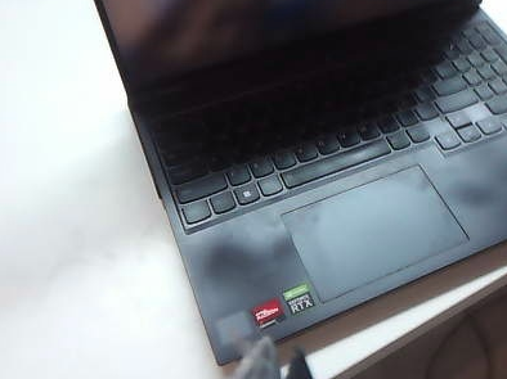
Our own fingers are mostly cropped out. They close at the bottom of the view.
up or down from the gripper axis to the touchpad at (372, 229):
down
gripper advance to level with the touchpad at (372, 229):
0.281 m
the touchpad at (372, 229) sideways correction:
0.033 m right
